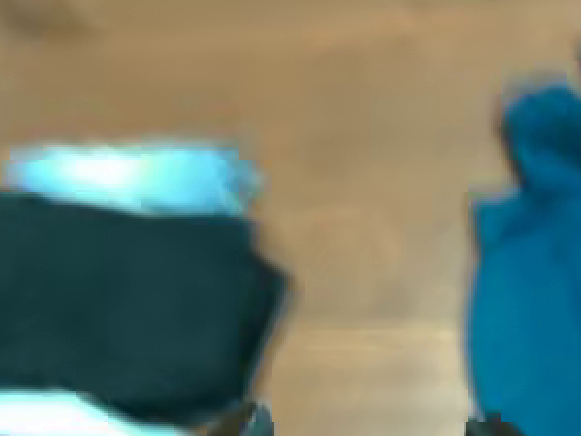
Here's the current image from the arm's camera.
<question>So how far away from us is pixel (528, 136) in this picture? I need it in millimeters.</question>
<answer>607 mm.</answer>
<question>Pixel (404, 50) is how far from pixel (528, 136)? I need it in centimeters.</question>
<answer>17.7 cm.</answer>
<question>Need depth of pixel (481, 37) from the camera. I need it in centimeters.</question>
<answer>68.7 cm.</answer>
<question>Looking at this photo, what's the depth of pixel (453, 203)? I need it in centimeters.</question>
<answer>60.6 cm.</answer>
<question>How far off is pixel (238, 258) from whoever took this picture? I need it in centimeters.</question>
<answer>54.5 cm.</answer>
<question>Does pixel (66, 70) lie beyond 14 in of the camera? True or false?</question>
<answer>True.</answer>
